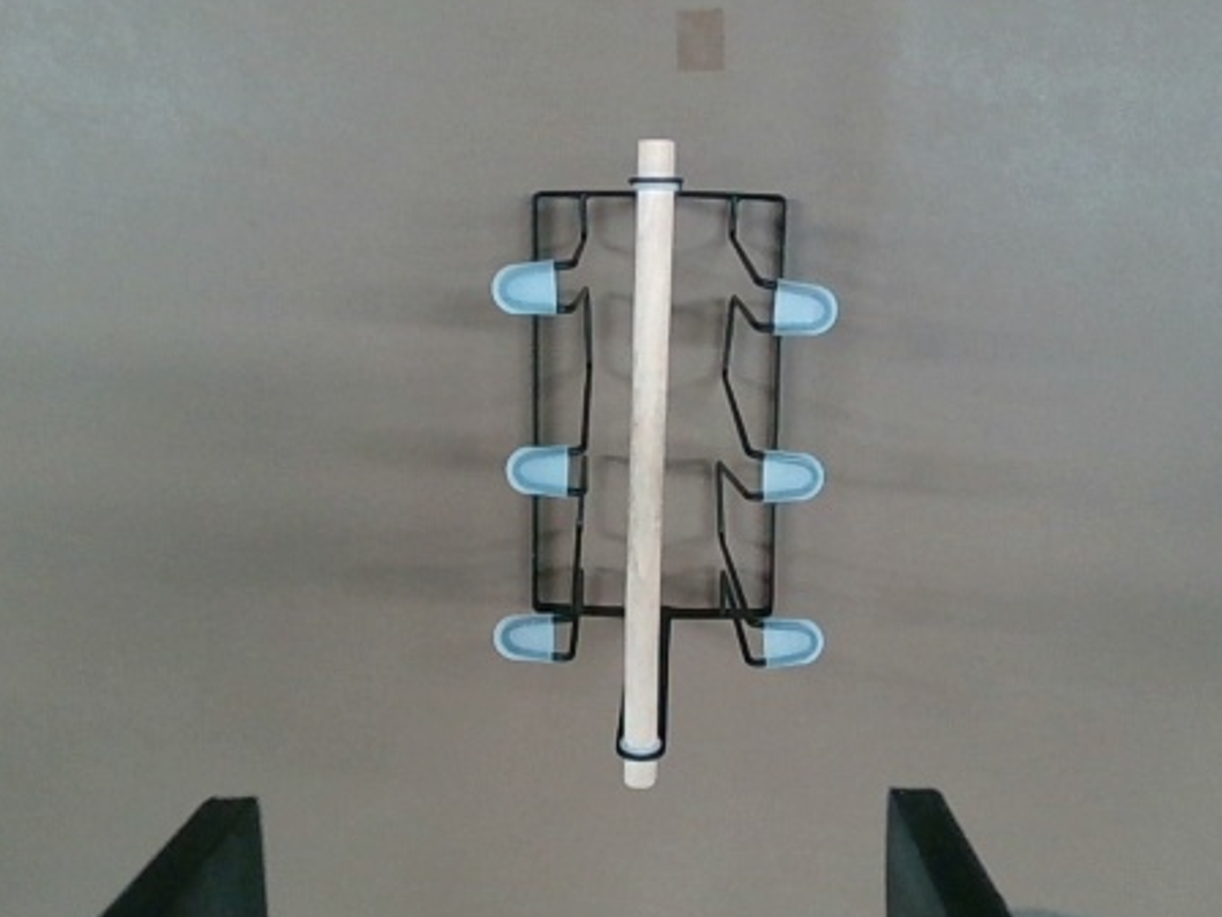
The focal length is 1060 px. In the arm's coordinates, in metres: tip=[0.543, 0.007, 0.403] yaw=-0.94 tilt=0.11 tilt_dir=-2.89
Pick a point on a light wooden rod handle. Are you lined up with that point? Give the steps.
Light wooden rod handle: at (645, 478)
Spot straight below the gripper: (645, 455)
Error right in the image ~ 0.000 m
Error up in the image ~ -0.010 m
Image right, in the arm's axes = (cos(yaw), sin(yaw)) = (cos(-0.94), sin(-0.94)) = (0.590, -0.808)
Image up, in the arm's axes = (-sin(yaw), cos(yaw)) = (0.808, 0.590)
Move = error right * image right + error up * image up = 0.000 * (0.590, -0.808) + (-0.010) * (0.808, 0.590) = (-0.008, -0.006) m
Goal = tip + move = (0.543, 0.007) + (-0.008, -0.006) = (0.535, 0.001) m
Length of the move = sqrt((-0.008)**2 + (-0.006)**2) = 0.010 m
Lined up (within 0.02 m)? 0.010 < 0.02, so yes
